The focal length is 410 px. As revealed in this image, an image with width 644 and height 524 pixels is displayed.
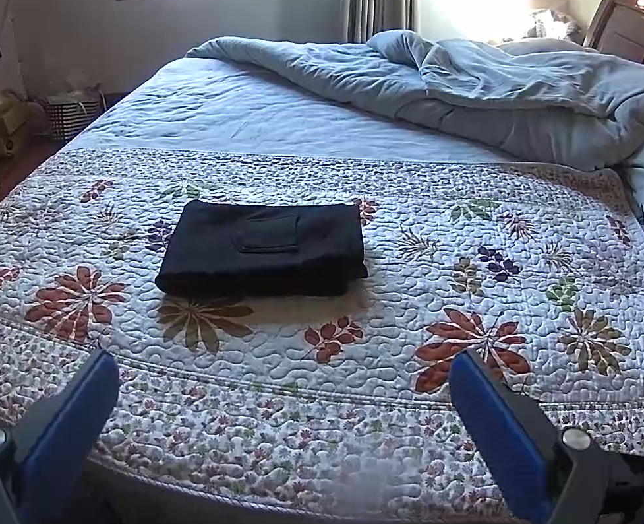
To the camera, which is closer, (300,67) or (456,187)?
(456,187)

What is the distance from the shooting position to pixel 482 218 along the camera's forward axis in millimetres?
783

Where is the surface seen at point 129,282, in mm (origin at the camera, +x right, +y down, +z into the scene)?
(-318, 37, 619)

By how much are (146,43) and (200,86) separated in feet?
3.884

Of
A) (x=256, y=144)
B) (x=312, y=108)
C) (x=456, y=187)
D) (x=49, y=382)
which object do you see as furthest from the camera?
(x=312, y=108)

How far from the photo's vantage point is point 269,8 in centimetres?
199.2

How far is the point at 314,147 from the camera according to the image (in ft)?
3.457

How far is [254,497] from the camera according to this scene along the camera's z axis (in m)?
0.399

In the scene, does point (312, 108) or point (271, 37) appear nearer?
point (312, 108)

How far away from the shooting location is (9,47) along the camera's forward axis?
6.203 feet

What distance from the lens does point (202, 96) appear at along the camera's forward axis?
4.404 feet

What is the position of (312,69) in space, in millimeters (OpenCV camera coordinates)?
(-25, -686, 1339)

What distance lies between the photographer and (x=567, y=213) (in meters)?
0.795

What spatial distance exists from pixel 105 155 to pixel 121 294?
23.24 inches

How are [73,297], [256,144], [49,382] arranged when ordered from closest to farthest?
[49,382] < [73,297] < [256,144]

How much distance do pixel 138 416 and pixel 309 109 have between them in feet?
3.567

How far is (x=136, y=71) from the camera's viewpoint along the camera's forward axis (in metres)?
2.240

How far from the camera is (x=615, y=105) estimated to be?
2.724 feet

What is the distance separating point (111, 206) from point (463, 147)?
35.47 inches

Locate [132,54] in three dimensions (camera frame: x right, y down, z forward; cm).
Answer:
(-120.5, -134.0, 216.0)

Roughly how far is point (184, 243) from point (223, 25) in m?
1.997

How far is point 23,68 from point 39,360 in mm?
2862

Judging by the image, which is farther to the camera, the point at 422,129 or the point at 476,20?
the point at 476,20
